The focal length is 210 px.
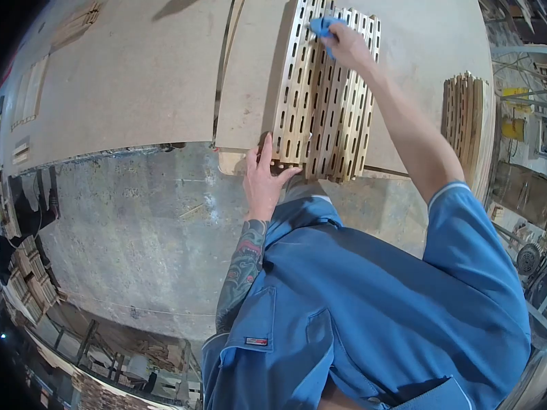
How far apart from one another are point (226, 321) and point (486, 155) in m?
0.833

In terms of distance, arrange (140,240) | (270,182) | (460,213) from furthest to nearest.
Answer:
(140,240) → (270,182) → (460,213)

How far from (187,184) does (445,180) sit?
1.365 meters

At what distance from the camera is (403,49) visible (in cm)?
38.3

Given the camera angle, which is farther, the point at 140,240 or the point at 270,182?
the point at 140,240

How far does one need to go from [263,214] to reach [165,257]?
1.401 m

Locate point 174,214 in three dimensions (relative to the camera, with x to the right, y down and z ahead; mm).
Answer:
(-700, 62, 1354)

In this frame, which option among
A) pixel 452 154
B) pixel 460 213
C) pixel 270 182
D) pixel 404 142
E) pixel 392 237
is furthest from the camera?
pixel 392 237

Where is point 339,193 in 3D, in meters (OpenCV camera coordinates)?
(0.468, -0.083, 1.443)

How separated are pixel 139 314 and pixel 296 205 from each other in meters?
2.059

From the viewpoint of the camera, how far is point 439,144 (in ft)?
0.673

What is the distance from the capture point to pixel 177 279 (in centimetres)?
150.3

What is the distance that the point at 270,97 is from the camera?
0.406m

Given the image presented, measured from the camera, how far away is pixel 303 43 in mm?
332

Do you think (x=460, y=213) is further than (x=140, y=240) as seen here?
No

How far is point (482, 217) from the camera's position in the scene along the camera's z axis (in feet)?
0.486

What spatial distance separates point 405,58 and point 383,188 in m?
1.266

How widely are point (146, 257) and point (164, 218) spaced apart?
1.359 feet

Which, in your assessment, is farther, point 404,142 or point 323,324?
point 404,142

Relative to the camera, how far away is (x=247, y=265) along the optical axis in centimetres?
36.9

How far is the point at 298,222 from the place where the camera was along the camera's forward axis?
0.532 metres

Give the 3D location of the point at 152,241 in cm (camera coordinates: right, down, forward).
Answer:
(-93.4, 26.8, 139.1)

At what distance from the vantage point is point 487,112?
323 mm
